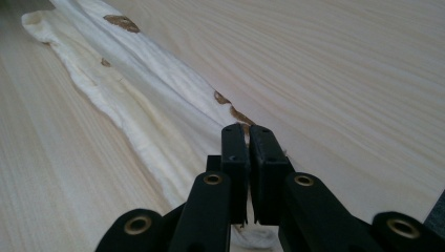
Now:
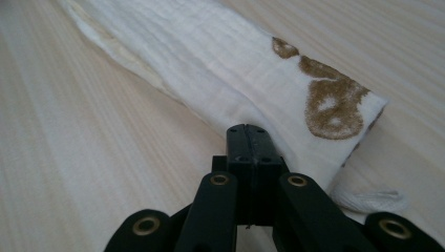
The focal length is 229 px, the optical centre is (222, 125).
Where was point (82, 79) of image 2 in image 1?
[79, 116]
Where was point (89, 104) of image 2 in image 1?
[85, 134]
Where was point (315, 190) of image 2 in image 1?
on the gripper
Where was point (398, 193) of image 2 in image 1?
hidden
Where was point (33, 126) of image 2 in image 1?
[39, 154]
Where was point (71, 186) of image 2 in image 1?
[71, 197]
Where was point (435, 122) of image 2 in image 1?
[343, 129]
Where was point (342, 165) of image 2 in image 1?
hidden
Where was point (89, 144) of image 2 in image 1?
[85, 164]
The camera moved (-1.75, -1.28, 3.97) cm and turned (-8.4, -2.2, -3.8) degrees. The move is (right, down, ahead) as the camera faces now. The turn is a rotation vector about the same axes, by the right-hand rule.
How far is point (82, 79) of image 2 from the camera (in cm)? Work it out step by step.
Match in image 1: (79, 116)
Lens distortion: small
With the camera's turn undone = (79, 116) rotated by (8.4, 2.2, 3.8) degrees = (90, 73)
Parallax in x = 90 - 82 = 8 px, too small to triangulate
Depth ≈ 14.3 cm
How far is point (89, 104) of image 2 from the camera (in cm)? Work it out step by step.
Match in image 1: (85, 134)
Lens distortion: small
With the camera's turn undone = (85, 134) rotated by (8.4, 2.2, 3.8) degrees = (96, 92)
Parallax in y = 92 - 104 = -12 px
Pixels from centre = 92 - 125 = -33 px
Depth = (focal length * move down - pixels from centre * move ahead) / parallax = (229 * (-1.28) - (-33) * 3.97) / (-12) = (-293.12 - (-131.01)) / (-12) = -162.11 / (-12) = 13.5 cm
